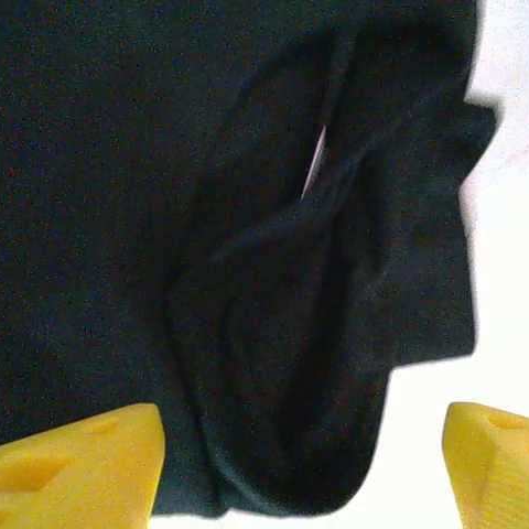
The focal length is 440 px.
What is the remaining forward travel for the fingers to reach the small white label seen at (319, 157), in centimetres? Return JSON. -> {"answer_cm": 9.9}
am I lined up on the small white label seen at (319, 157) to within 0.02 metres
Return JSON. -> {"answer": false}
